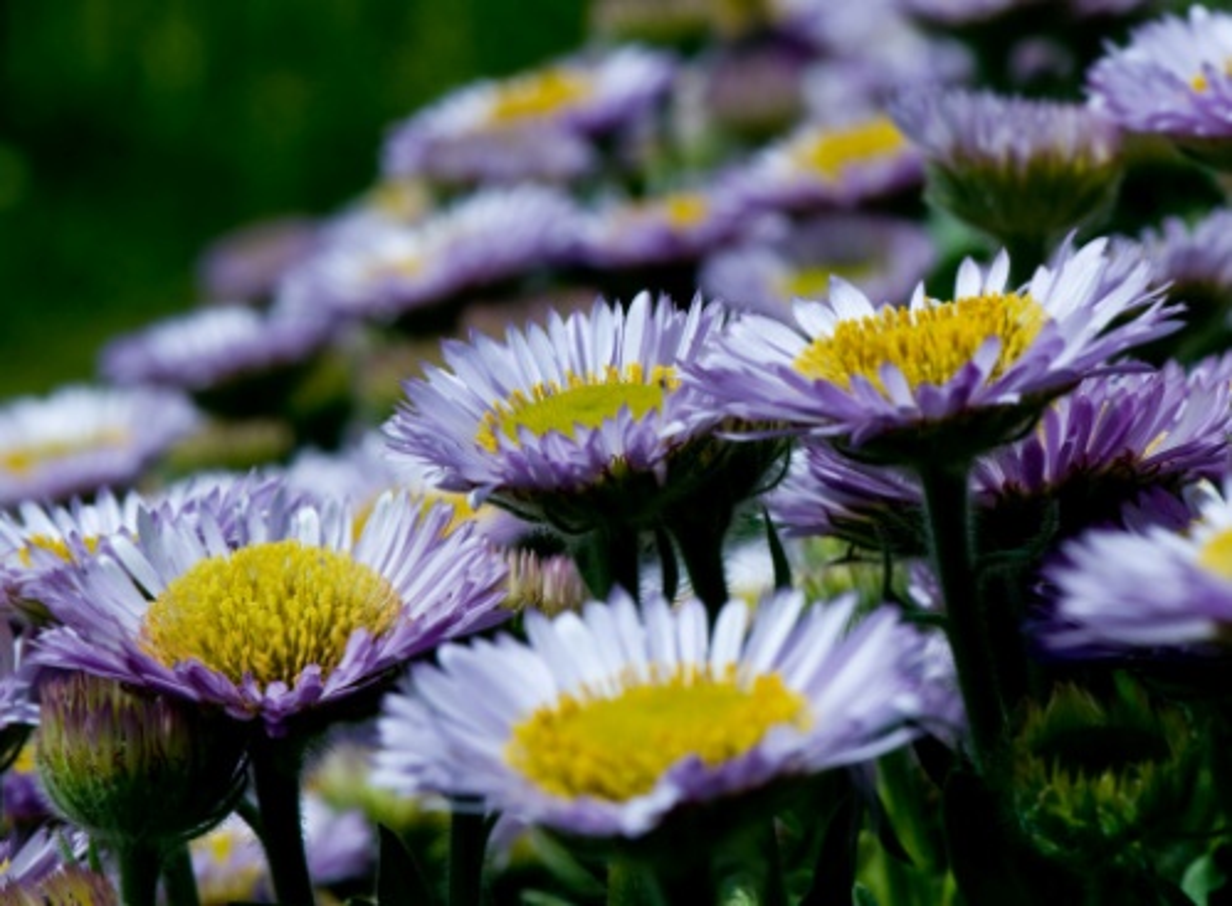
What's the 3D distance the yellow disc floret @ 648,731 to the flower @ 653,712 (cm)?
0.4 cm
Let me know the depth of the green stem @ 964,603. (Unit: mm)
264 mm
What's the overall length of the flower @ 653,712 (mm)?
36 mm
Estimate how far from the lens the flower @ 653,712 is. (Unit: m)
0.241 m
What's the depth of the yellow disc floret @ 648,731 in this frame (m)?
0.238 m
